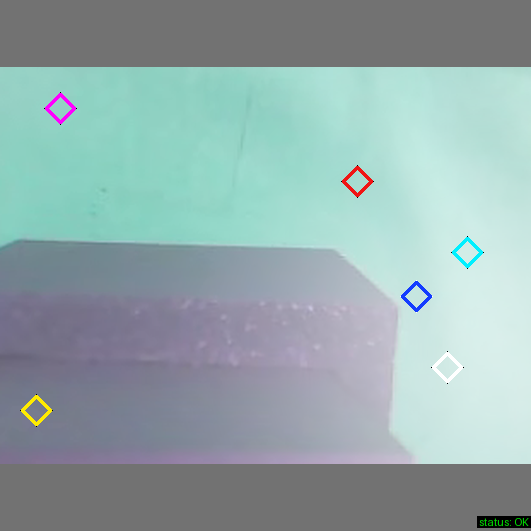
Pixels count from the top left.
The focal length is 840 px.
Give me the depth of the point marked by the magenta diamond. The range from the camera to the point marked by the magenta diamond is 20.7 cm.
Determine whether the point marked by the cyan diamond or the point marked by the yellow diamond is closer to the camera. Checking the point marked by the cyan diamond against the point marked by the yellow diamond, the one with less depth is the point marked by the yellow diamond.
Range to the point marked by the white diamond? The camera is separated from the point marked by the white diamond by 22.6 cm.
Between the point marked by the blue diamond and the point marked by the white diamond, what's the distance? Measured point to point, the point marked by the blue diamond and the point marked by the white diamond are 2.1 cm apart.
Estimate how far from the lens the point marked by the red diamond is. The point marked by the red diamond has a depth from the camera of 21.7 cm.
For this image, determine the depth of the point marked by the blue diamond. The point marked by the blue diamond has a depth from the camera of 22.2 cm.
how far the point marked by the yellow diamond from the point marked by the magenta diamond The segment joining the point marked by the yellow diamond and the point marked by the magenta diamond has a length of 12.7 cm.
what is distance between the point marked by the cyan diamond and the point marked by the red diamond Taking depth into account, the point marked by the cyan diamond and the point marked by the red diamond are 3.4 cm apart.
